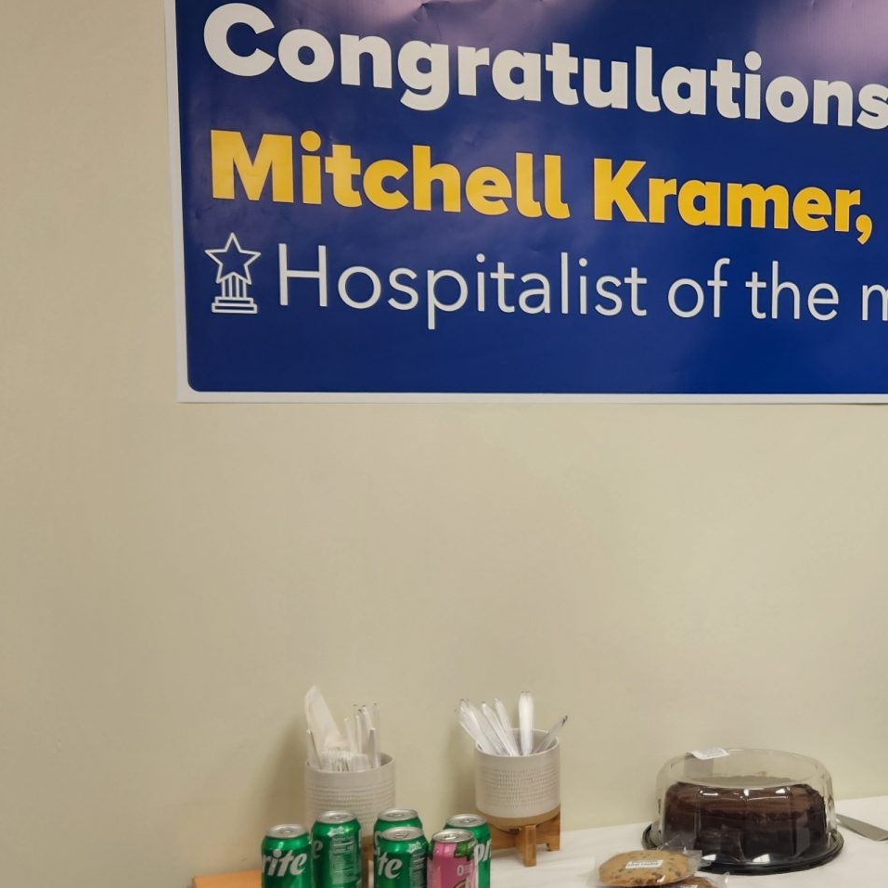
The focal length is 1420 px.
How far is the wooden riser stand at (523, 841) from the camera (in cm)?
216.8
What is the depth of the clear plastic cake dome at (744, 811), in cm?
216.8
